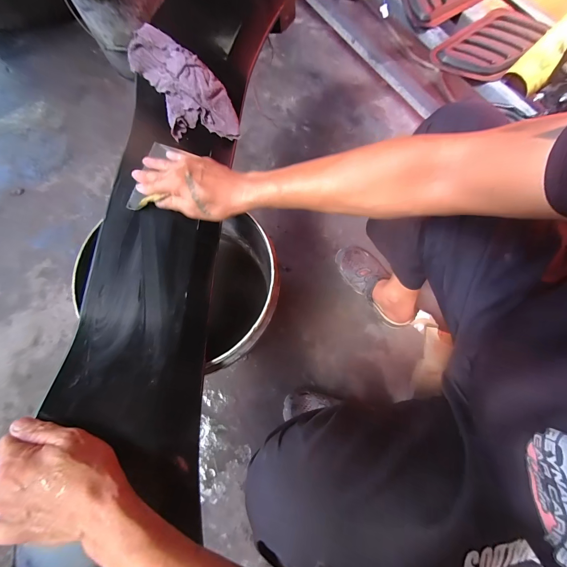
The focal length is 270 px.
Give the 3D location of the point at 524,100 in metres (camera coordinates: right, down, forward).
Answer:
(0.469, -0.356, 0.534)

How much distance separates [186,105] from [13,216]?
0.762 metres

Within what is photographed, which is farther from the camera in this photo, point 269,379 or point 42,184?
point 42,184

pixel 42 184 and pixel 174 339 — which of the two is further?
pixel 42 184

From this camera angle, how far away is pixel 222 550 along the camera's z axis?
601mm

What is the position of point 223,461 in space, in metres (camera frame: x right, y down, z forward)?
(-0.146, 0.430, 0.662)

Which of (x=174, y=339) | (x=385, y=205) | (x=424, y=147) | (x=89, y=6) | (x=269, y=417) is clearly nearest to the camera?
(x=424, y=147)

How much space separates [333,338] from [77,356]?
0.583m

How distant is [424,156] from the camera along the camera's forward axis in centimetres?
29.4

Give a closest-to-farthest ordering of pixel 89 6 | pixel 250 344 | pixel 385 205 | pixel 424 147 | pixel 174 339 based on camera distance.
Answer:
pixel 424 147
pixel 385 205
pixel 174 339
pixel 250 344
pixel 89 6

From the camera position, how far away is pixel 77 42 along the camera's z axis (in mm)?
961

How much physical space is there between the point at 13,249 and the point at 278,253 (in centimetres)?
76.0

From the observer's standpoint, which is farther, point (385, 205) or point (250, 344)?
point (250, 344)

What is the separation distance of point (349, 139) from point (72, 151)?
91.6 centimetres

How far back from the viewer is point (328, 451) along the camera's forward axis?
0.252 m

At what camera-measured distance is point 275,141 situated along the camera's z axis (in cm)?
93.0

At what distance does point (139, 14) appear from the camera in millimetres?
783

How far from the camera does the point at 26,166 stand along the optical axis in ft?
2.871

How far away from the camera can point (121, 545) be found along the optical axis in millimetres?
222

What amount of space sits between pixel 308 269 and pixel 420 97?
0.611 metres

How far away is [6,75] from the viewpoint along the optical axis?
3.198ft

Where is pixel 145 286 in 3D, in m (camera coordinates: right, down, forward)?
(-0.187, 0.005, 0.371)
